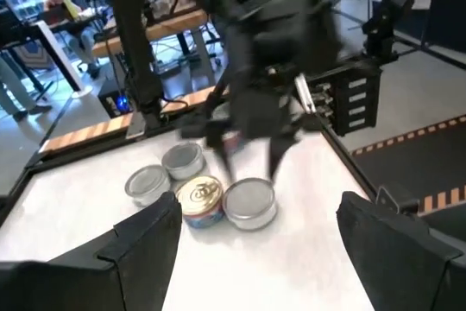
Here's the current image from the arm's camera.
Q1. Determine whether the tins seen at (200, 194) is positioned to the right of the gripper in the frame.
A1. no

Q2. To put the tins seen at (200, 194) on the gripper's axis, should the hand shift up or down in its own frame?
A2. down

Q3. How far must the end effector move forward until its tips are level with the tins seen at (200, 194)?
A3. 324 mm

